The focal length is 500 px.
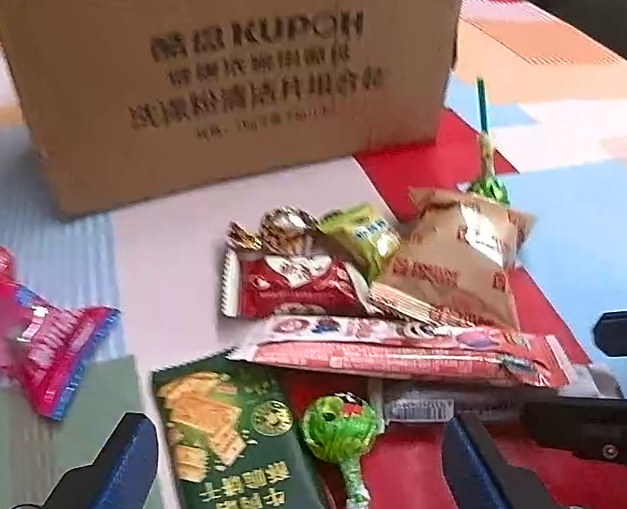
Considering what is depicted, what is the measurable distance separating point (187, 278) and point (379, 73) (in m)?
0.14

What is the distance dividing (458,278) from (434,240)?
0.02 meters

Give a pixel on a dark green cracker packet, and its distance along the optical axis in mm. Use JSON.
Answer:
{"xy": [241, 454], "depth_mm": 157}

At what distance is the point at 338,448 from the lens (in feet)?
0.50

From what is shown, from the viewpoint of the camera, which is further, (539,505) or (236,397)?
(236,397)

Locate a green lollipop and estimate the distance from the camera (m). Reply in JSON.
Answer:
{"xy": [342, 430], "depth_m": 0.152}

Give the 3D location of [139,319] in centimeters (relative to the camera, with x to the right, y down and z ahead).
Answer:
(-7.7, 2.8, 20.9)

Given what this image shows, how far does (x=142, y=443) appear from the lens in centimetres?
10.3

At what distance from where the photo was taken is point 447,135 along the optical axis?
0.32 metres

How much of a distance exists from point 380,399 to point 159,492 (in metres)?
0.09

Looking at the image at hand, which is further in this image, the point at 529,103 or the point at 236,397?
the point at 529,103

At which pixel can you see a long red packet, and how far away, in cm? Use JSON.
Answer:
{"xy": [402, 350], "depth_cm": 17.2}

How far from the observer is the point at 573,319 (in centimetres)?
21.1

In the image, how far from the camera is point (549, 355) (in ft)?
0.56

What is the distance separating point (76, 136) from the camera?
0.711 feet

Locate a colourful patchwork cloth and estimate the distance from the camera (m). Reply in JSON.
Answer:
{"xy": [587, 133], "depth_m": 0.335}

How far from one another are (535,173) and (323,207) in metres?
0.14

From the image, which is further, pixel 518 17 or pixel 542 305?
pixel 518 17

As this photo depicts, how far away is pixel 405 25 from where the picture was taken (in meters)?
0.23

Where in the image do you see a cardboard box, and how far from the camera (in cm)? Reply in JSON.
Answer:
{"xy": [225, 44], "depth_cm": 21.3}

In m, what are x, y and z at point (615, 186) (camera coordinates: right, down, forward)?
(0.204, -0.049, 0.288)

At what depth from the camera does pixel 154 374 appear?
0.18 meters

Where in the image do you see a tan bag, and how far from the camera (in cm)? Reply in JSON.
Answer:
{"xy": [459, 261], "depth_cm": 19.8}
